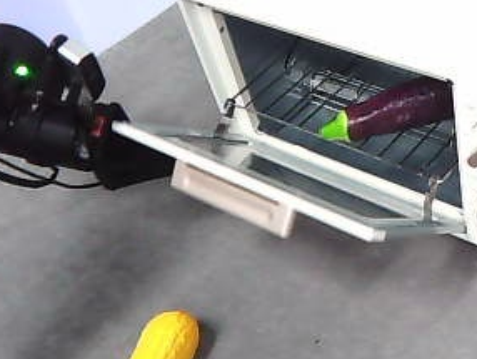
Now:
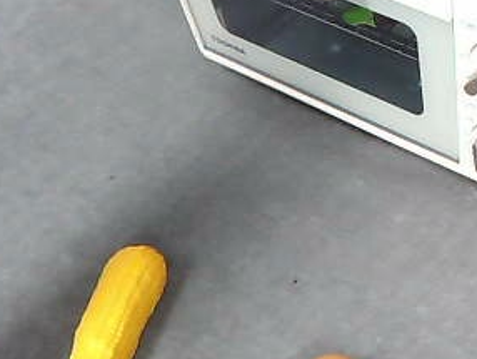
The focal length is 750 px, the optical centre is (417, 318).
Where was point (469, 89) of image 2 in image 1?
[471, 162]
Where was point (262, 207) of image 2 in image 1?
[287, 276]
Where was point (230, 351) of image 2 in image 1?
out of view
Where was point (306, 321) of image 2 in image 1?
out of view
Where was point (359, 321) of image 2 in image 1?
out of view
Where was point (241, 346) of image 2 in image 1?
out of view
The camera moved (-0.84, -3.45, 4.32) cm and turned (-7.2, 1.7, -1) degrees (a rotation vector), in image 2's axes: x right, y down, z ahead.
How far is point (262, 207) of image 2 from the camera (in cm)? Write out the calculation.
Match in image 1: (287, 276)
Lens distortion: small
With the camera's turn undone = (287, 276) rotated by (7.2, -1.7, 1) degrees = (263, 177)
Parallax in y = 177 - 207 = -30 px
Pixels from centre = 177 - 318 = -141 px
Depth = (focal length * move down - pixels from centre * move ahead) / parallax = (750 * (-3.45) - (-141) * 4.32) / (-30) = (-2587.5 - (-609.12)) / (-30) = -1978.38 / (-30) = 65.9 cm
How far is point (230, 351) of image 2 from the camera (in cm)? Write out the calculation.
Match in image 1: out of view, so can't triangulate
Depth: about 59.2 cm
